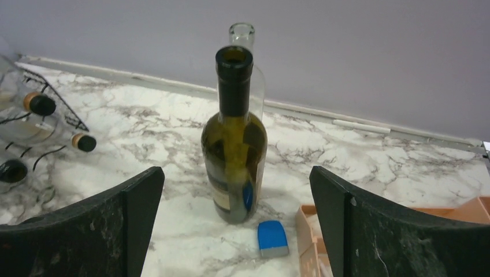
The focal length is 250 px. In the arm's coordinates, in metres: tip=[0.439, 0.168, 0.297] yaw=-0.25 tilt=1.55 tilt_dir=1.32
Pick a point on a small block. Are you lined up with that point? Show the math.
Small block: pixel (271, 233)
Spot straight below the gripper: (239, 272)
Gap right in the image ≈ 0.047 m
Gap up in the image ≈ 0.049 m
Image right, in the arm's axes = (cos(yaw), sin(yaw)) = (cos(-0.25), sin(-0.25)) = (0.969, -0.247)
Image up, in the arm's axes = (-sin(yaw), cos(yaw)) = (0.247, 0.969)
Move = gap right × image right + gap up × image up = 0.047 × (0.969, -0.247) + 0.049 × (0.247, 0.969) = (0.058, 0.036) m
Goal = tip + move = (0.439, 0.168) + (0.058, 0.036) = (0.497, 0.204) m
Distance to move = √(0.058² + 0.036²) = 0.068 m
Lined up (within 0.02 m)? 0.068 ≥ 0.02, so no
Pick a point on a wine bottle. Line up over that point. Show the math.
Wine bottle: pixel (233, 138)
Spot straight below the gripper: (239, 272)
Gap right in the image ≈ -0.006 m
Gap up in the image ≈ 0.082 m
Image right, in the arm's axes = (cos(yaw), sin(yaw)) = (cos(-0.25), sin(-0.25)) = (0.969, -0.247)
Image up, in the arm's axes = (-sin(yaw), cos(yaw)) = (0.247, 0.969)
Move = gap right × image right + gap up × image up = -0.006 × (0.969, -0.247) + 0.082 × (0.247, 0.969) = (0.014, 0.081) m
Goal = tip + move = (0.439, 0.168) + (0.014, 0.081) = (0.453, 0.249) m
Distance to move = √(0.014² + 0.081²) = 0.082 m
Lined up before moving (within 0.02 m)? 0.082 ≥ 0.02, so no
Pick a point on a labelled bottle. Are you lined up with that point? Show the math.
Labelled bottle: pixel (19, 96)
Spot straight below the gripper: (239, 272)
Gap right in the image ≈ -0.308 m
Gap up in the image ≈ 0.184 m
Image right, in the arm's axes = (cos(yaw), sin(yaw)) = (cos(-0.25), sin(-0.25)) = (0.969, -0.247)
Image up, in the arm's axes = (-sin(yaw), cos(yaw)) = (0.247, 0.969)
Move = gap right × image right + gap up × image up = -0.308 × (0.969, -0.247) + 0.184 × (0.247, 0.969) = (-0.253, 0.254) m
Goal = tip + move = (0.439, 0.168) + (-0.253, 0.254) = (0.186, 0.422) m
Distance to move = √((-0.253)² + 0.254²) = 0.359 m
Lined up (within 0.02 m)? 0.359 ≥ 0.02, so no
